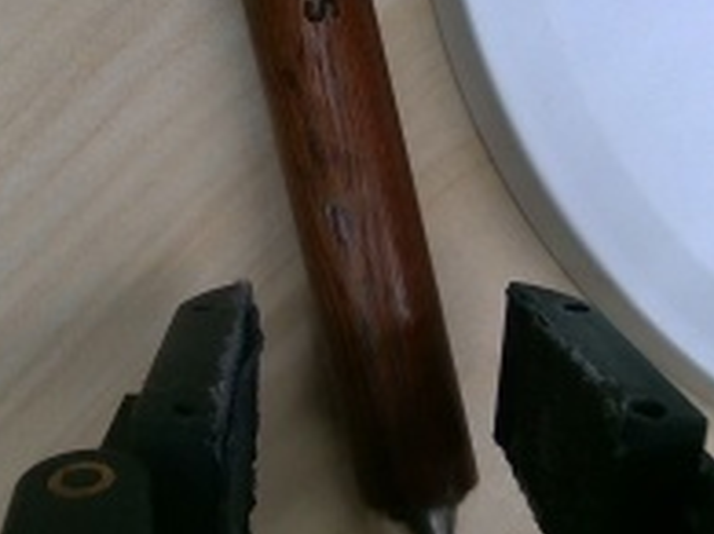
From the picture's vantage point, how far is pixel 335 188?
0.107 metres

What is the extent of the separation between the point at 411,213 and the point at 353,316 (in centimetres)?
1.6

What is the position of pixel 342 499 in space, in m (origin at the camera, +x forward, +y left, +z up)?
(0.124, 0.002, -0.037)

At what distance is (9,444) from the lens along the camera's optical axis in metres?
0.119

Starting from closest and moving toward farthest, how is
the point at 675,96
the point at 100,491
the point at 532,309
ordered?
the point at 100,491
the point at 532,309
the point at 675,96

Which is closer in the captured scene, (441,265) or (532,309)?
(532,309)

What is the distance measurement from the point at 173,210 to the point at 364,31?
3.9cm

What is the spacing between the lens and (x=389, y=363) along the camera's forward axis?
10.9cm

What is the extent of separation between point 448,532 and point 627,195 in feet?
0.182

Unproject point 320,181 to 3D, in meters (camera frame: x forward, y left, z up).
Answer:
(0.107, 0.005, 0.011)

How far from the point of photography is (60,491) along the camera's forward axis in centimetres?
6.4

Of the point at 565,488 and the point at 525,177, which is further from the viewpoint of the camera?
the point at 525,177

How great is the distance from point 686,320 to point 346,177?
5.5 centimetres

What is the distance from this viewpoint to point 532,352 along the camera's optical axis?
91 mm

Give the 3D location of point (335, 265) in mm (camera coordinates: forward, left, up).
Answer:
(108, 3, 0)

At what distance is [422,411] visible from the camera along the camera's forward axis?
10.9 centimetres

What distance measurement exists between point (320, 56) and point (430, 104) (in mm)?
25

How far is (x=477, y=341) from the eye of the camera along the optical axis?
4.98 inches

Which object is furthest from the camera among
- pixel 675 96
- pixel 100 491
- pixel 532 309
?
pixel 675 96

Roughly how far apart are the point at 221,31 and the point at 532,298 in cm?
6.2

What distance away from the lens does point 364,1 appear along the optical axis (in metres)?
0.109

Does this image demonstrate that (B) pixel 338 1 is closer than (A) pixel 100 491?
No

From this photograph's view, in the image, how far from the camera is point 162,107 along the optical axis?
0.121m
